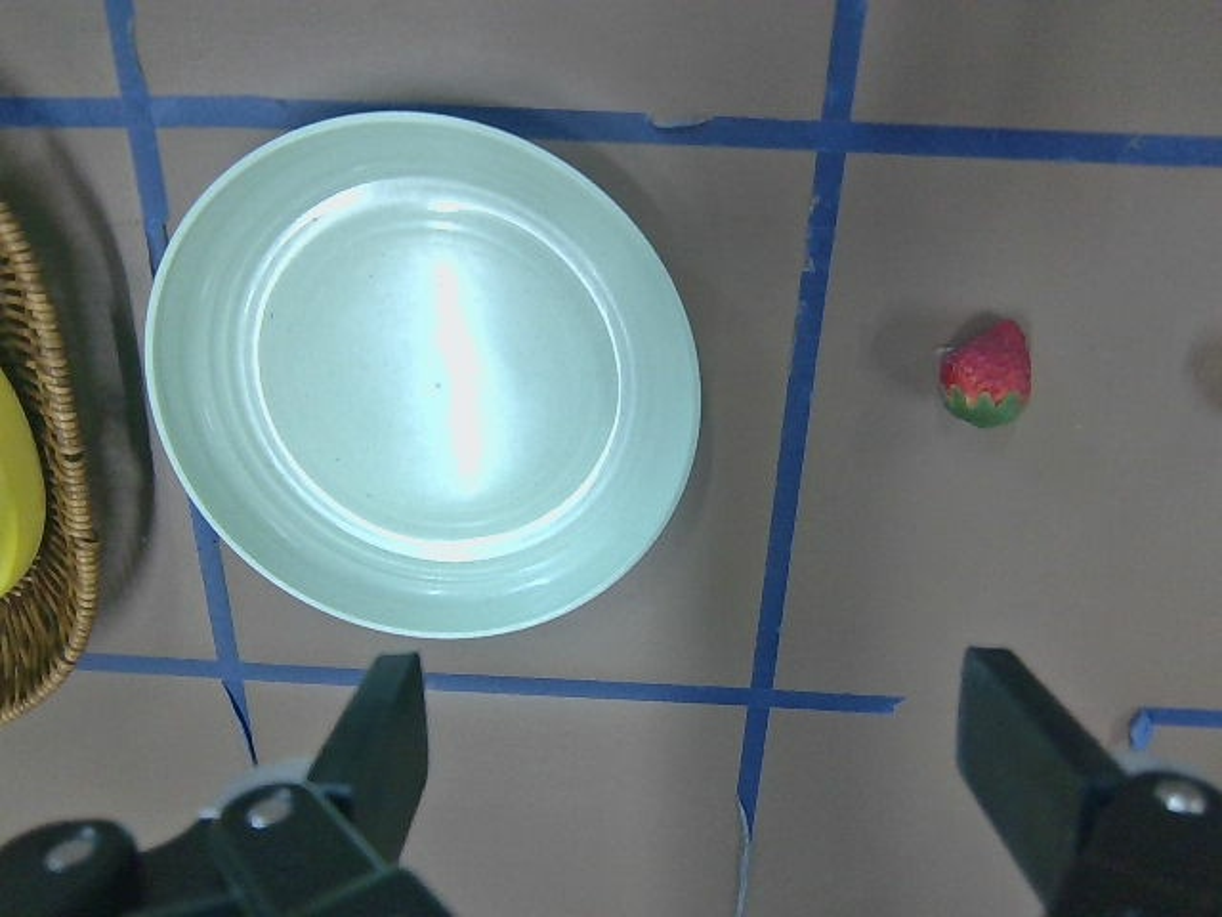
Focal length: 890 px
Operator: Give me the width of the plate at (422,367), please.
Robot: 7.7 in
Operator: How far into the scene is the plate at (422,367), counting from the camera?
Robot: 13.1 in
